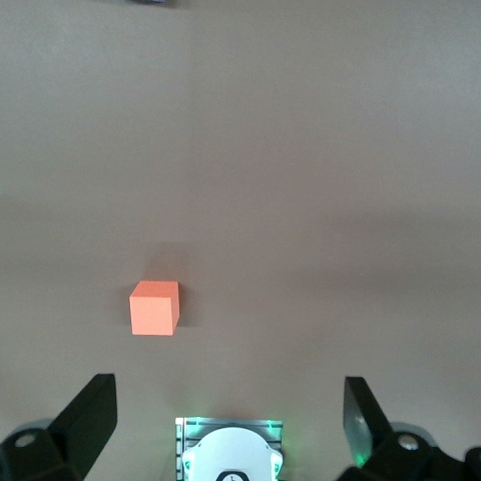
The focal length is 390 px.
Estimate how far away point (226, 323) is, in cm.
64.4
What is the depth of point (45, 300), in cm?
62.1
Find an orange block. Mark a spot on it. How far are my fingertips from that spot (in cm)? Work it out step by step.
Where the fingertips would meet: pixel (233, 383), depth ≈ 16.4 cm
Orange block: pixel (155, 308), depth ≈ 56.6 cm
Ahead = object depth - fingertip depth = 56.6 - 16.4 = 40.2 cm
Right of the fingertips ≈ -14.0 cm
Down from the fingertips ≈ 3.7 cm
Distance = sqrt(ahead^2 + right^2 + down^2) = sqrt(40.2^2 + (-14.0)^2 + 3.7^2) = 42.7 cm
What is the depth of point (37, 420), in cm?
69.6
